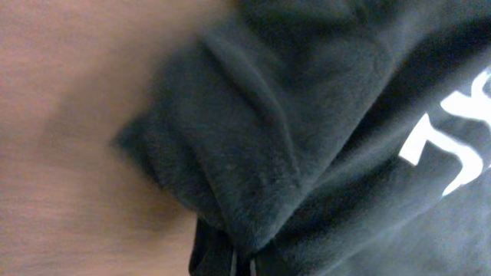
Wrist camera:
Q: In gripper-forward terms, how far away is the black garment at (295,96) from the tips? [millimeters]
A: 80
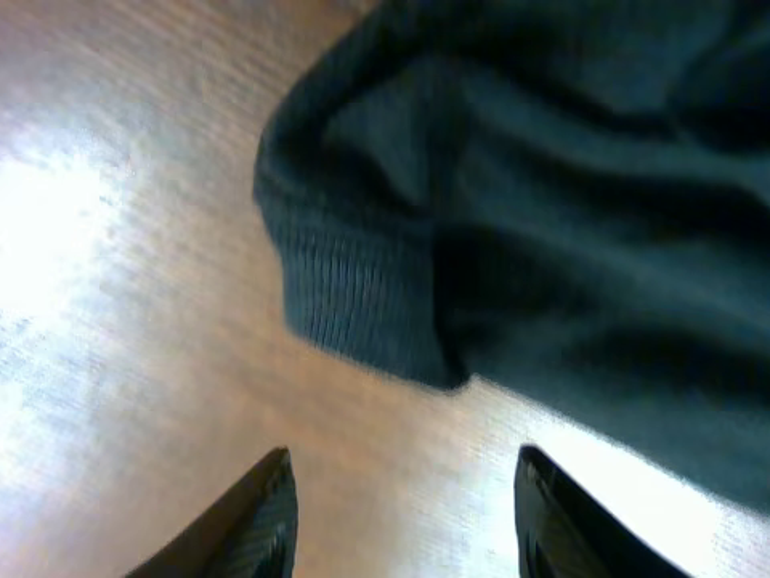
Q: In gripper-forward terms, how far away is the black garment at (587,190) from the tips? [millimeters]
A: 37
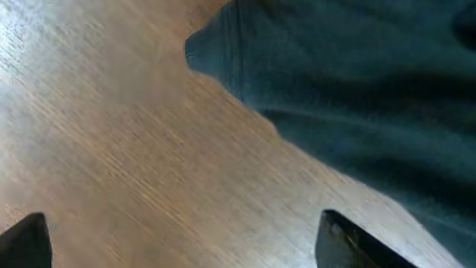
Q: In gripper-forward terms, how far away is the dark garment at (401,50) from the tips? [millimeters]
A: 71
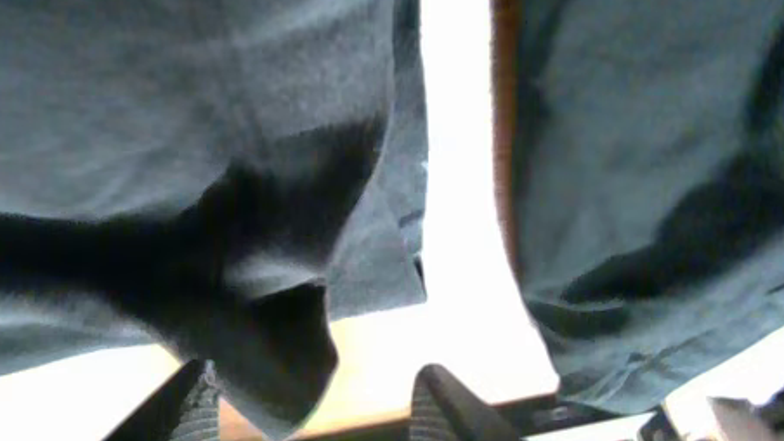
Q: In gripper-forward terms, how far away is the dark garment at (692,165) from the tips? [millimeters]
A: 41
